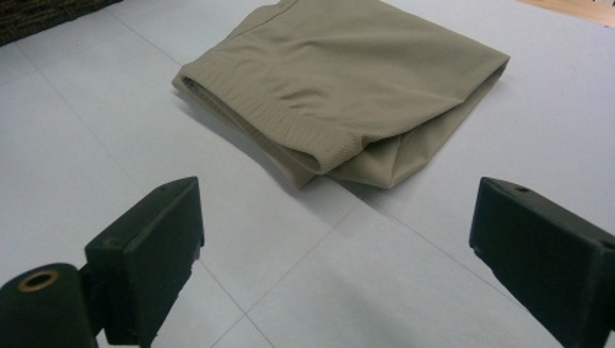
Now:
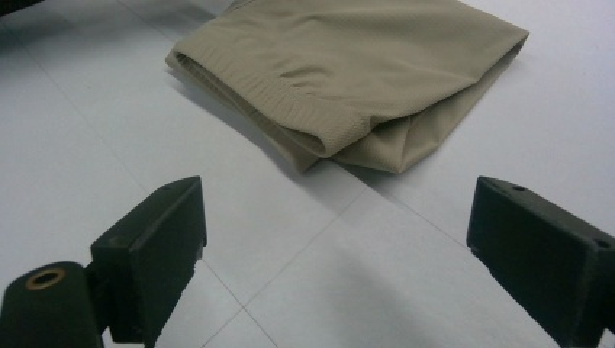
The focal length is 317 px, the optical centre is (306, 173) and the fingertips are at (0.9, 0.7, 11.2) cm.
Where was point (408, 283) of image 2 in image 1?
[398, 291]
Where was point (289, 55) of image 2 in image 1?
[288, 79]
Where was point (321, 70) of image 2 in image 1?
[317, 92]
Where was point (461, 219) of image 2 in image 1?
[449, 231]
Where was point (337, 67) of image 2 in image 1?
[332, 90]
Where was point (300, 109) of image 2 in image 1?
[298, 129]
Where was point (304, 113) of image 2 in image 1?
[301, 133]
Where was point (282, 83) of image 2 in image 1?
[281, 105]
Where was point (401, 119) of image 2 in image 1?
[392, 138]
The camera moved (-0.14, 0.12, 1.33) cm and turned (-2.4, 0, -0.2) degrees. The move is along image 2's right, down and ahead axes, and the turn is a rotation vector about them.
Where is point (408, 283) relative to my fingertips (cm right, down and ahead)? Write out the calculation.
In image 1: (398, 291)
Lens distortion: small
With the camera's turn undone = (398, 291) rotated by (2.4, 0, 0.2) degrees = (396, 276)
Shift in x = 396 - 408 = -12 px
Pixels from centre = 396 - 306 = 90 px
Depth = (focal length * move right - pixels from centre * move ahead) / shift = (317 * (-0.14) - 90 * 1.33) / (-12) = (-44.38 - 119.7) / (-12) = -164.08 / (-12) = 13.7 cm
Right of the camera = (x - centre x) * depth / focal length = (408 - 306) * 13.7 / 317 = 4.4 cm
Down from the camera = (y - centre y) * depth / focal length = (283 - 173) * 13.7 / 317 = 4.8 cm
Offset = (right, down, depth) - fingertips = (4.4, 4.8, 13.7) - (0.9, 0.7, 11.2) = (3.5, 4.1, 2.5) cm
Would the fingertips close on that exact spot? no
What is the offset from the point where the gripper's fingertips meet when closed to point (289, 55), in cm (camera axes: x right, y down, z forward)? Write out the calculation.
In image 1: (288, 79)
Lens distortion: small
With the camera's turn undone = (288, 79) rotated by (2.4, 0, 0.2) degrees = (288, 64)
Shift in y = 64 - 55 = 9 px, too small to triangulate
Estimated depth: about 20.6 cm
Right of the camera = (x - centre x) * depth / focal length = (289 - 306) * 20.6 / 317 = -1.1 cm
Down from the camera = (y - centre y) * depth / focal length = (55 - 173) * 20.6 / 317 = -7.7 cm
Offset = (right, down, depth) - fingertips = (-1.1, -7.7, 20.6) - (0.9, 0.7, 11.2) = (-2.0, -8.4, 9.4) cm
Would the fingertips close on that exact spot? no
